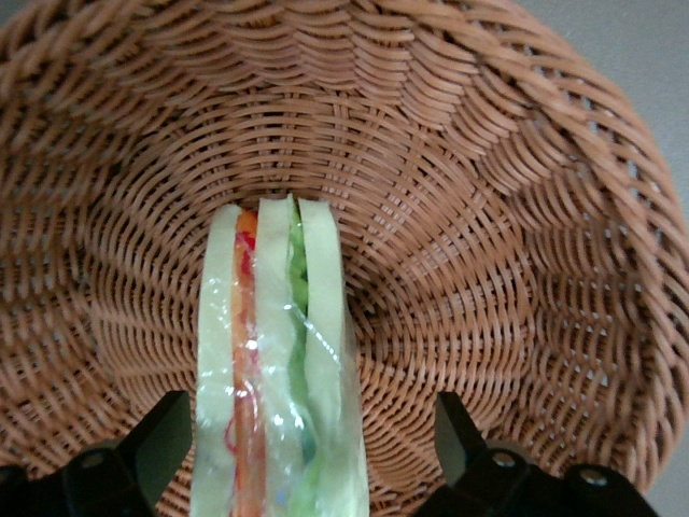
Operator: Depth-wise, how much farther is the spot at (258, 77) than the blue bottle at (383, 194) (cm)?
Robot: No blue bottle visible
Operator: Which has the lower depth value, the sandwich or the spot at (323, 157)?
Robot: sandwich
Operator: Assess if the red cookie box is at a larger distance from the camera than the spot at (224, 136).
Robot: Red cookie box not found
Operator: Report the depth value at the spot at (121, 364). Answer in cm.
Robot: 21.5
